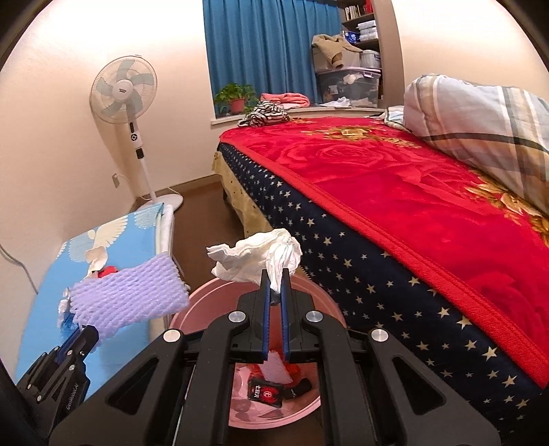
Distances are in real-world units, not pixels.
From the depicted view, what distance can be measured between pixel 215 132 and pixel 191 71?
1.792 feet

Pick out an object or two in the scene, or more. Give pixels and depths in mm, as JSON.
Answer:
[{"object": "standing fan", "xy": [125, 93], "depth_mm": 788}, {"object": "pink bin", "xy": [206, 302], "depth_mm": 322}, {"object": "red blanket", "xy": [412, 206], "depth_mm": 216}, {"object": "crumpled white tissue", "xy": [257, 254], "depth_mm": 136}]

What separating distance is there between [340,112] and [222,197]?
1.377 metres

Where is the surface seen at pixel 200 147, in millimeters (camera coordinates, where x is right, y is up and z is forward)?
(-565, 600, 1477)

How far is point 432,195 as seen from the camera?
0.227 meters

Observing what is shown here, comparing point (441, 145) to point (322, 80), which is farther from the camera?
point (322, 80)

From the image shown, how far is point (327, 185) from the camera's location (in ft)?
0.972

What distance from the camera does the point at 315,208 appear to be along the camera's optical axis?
0.277 metres

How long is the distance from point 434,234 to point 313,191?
6.85 inches

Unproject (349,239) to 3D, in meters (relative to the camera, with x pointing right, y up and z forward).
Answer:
(0.081, -0.015, 0.219)

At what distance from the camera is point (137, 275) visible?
0.201 m

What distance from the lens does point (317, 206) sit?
27.5cm

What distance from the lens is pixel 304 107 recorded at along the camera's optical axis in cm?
159.7

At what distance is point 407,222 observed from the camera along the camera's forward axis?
0.195 meters

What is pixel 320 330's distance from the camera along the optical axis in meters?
0.069

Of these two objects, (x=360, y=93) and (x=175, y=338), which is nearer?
(x=175, y=338)

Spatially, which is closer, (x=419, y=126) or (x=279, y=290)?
(x=279, y=290)

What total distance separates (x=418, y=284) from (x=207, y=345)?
0.550 ft
